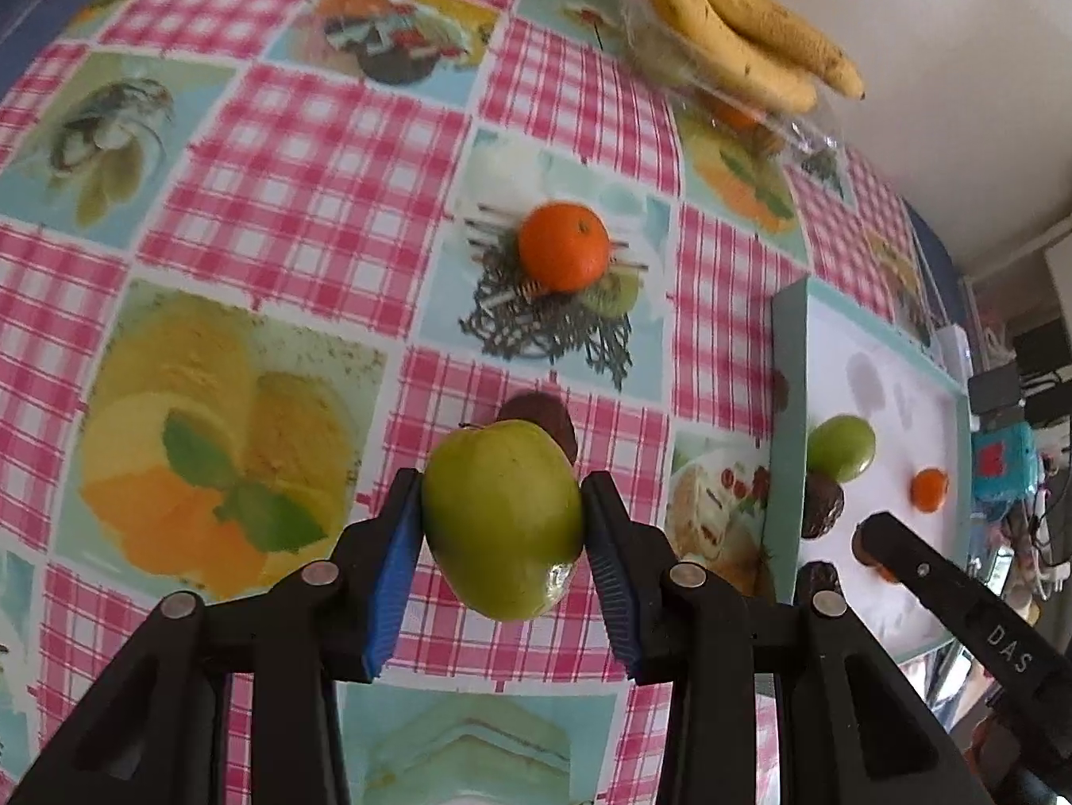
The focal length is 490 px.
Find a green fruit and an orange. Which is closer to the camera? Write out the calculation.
Green fruit: at (499, 487), depth: about 9.9 cm
Orange: at (566, 247), depth: about 19.0 cm
Comparison: 9.9 < 19.0
Closer to the camera: green fruit
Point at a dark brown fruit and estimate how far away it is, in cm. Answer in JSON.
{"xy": [822, 497], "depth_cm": 19.6}
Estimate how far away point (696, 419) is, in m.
0.219
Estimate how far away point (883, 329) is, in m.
0.262
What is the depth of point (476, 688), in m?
0.153
